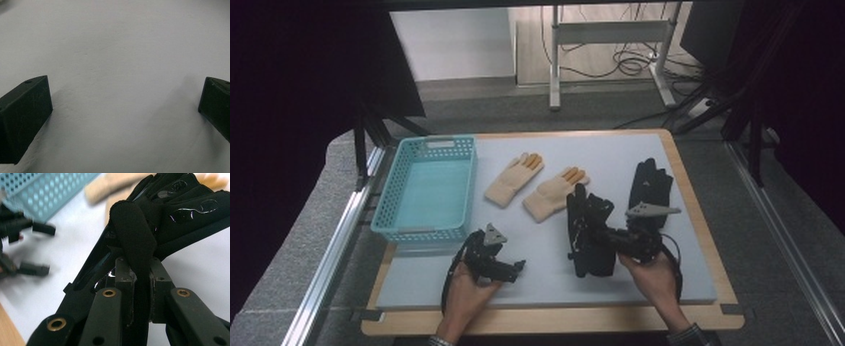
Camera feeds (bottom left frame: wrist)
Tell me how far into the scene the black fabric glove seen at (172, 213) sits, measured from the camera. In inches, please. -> The depth is 4.0 in.
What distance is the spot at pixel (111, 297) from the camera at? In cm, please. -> Looks like 6.8 cm.
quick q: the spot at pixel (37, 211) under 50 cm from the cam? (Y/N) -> Y
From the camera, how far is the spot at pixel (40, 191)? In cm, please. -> It's about 32.5 cm away.
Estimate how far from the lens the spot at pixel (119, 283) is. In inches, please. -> Its depth is about 3.0 in.
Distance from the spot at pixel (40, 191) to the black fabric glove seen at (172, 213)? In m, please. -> I'd say 0.312 m.
